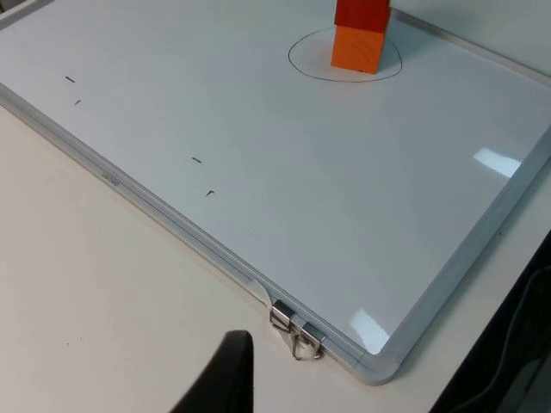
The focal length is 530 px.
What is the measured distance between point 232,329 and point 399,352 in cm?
12.7

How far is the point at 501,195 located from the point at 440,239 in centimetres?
7.9

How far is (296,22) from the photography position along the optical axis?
0.633 meters

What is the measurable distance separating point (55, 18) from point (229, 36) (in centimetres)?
21.6

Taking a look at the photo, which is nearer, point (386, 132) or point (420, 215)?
point (420, 215)

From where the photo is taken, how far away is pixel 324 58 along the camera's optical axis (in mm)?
593

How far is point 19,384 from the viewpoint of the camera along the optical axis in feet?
1.280

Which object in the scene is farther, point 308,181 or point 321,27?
point 321,27

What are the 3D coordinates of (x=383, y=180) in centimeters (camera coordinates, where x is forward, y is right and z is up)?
(49.1, 9.8, 3.3)

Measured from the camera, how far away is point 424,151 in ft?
1.678

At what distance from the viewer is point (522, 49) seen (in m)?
0.602

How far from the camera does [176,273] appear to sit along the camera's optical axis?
44.2 cm

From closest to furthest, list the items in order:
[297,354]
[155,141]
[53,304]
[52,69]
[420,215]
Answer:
[297,354], [53,304], [420,215], [155,141], [52,69]

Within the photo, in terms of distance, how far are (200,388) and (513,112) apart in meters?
0.538

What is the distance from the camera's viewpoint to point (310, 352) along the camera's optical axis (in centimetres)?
39.9

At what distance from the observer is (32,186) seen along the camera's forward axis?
1.640 ft

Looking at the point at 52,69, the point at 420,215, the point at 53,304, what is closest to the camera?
the point at 53,304

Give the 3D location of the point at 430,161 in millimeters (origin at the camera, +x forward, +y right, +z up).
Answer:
(504, 144, 52)

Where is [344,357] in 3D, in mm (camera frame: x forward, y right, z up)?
(393, 49, -105)

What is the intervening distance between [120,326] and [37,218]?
14.1 cm

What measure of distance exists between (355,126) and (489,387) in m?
0.269

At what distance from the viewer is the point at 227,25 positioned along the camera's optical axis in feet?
2.074

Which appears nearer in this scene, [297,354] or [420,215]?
[297,354]
